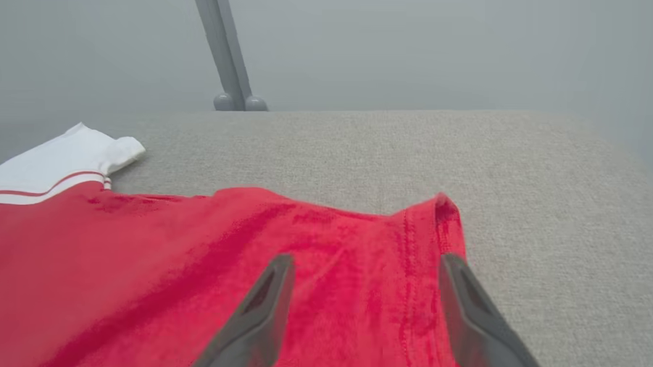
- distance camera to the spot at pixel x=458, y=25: 57.1 centimeters
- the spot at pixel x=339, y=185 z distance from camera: 27.8 centimeters
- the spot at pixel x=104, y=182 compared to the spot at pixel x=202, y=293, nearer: The spot at pixel x=202, y=293
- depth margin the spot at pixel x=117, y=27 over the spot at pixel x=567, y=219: 42.7 centimeters
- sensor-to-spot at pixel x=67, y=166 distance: 31.4 centimeters
